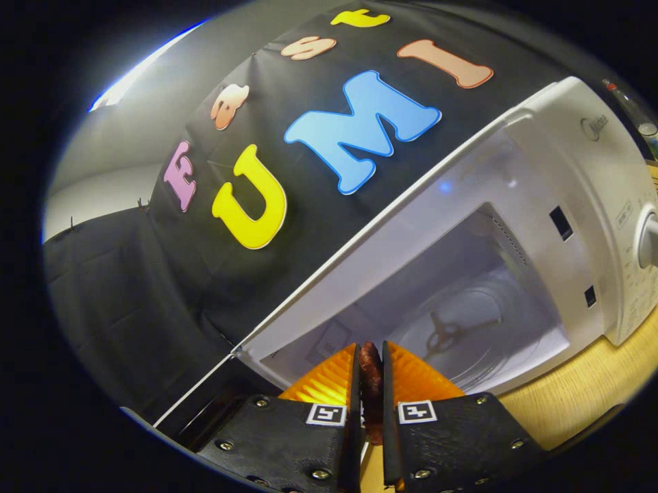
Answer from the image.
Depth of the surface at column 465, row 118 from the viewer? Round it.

36 cm

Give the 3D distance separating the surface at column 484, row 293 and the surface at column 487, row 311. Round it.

4 cm

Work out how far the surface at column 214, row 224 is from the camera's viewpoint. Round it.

72 cm

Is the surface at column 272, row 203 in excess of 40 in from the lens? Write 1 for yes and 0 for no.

0

